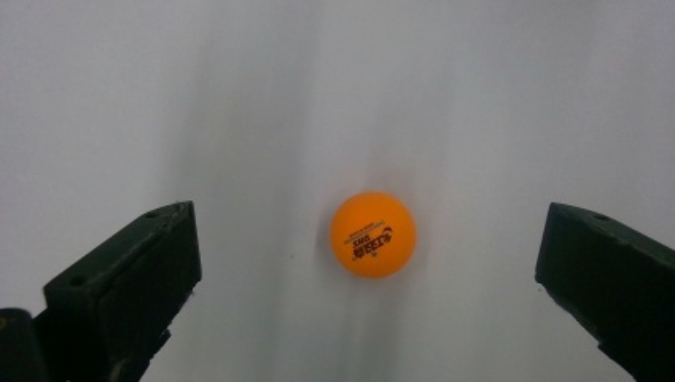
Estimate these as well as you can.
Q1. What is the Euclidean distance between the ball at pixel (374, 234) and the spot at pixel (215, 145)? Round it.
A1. approx. 11 centimetres

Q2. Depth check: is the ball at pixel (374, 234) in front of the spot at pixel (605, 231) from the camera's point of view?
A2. no

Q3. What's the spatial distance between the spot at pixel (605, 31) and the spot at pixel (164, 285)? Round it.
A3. approx. 22 centimetres

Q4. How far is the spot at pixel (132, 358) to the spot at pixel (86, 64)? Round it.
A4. approx. 23 centimetres

